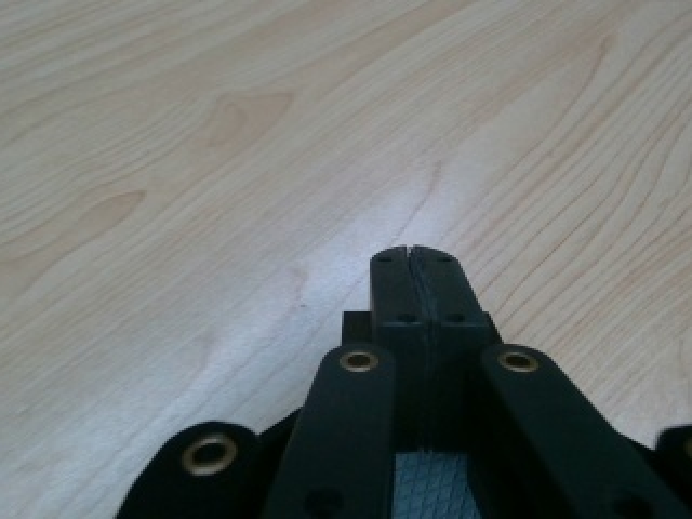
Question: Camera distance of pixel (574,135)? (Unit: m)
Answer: 0.177 metres from the camera.

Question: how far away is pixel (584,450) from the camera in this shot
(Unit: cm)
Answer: About 5.5 centimetres from the camera.

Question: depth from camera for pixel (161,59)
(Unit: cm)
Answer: 19.2 centimetres.

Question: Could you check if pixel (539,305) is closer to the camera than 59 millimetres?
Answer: no

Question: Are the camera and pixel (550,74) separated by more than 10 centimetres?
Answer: yes

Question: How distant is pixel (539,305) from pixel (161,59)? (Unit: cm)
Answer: 17.2 centimetres or so.

